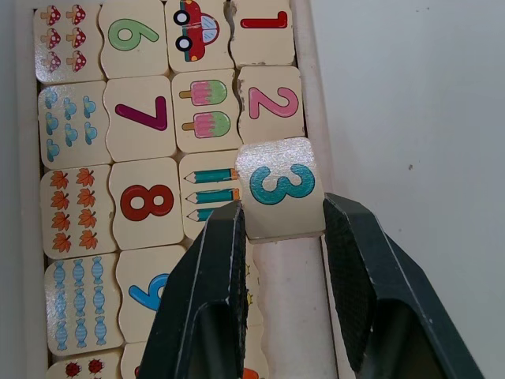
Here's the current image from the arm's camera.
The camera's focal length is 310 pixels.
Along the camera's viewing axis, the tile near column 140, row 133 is 12.7 centimeters out.
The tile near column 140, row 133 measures 2.6 centimeters across.
